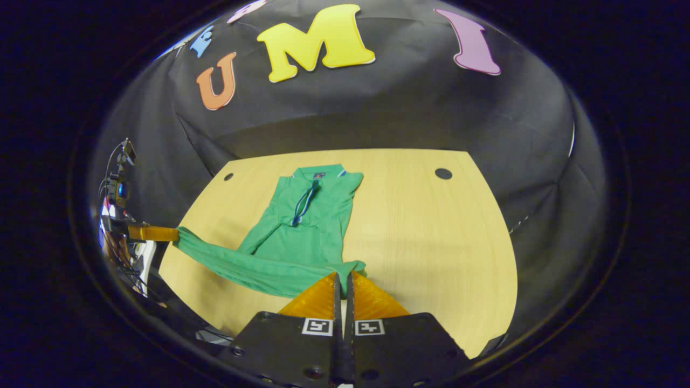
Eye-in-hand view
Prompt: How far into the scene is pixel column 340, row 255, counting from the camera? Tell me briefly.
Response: Around 32.0 cm.

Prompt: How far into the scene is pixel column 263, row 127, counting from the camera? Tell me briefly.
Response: Around 56.3 cm.

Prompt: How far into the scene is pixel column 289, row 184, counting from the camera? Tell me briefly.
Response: Around 49.7 cm.

